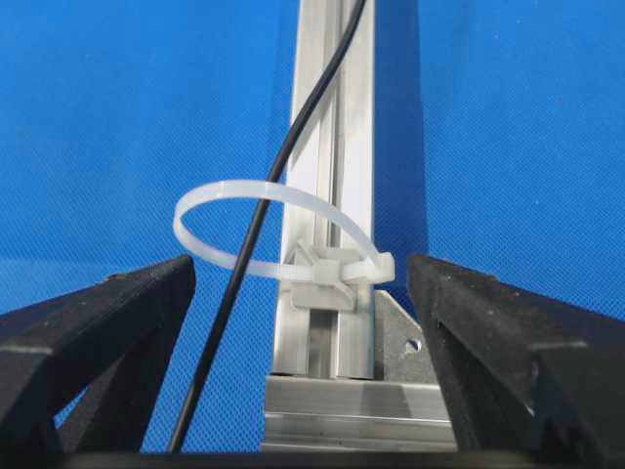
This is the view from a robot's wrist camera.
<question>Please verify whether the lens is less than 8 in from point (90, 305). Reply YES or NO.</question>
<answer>YES</answer>
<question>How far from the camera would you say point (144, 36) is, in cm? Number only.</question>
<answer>28</answer>
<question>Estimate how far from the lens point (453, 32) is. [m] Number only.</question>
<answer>0.28</answer>
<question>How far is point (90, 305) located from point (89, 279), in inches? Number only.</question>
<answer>5</answer>
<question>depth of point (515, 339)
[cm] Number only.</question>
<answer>9</answer>
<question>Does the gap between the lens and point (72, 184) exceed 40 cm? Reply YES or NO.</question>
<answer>NO</answer>
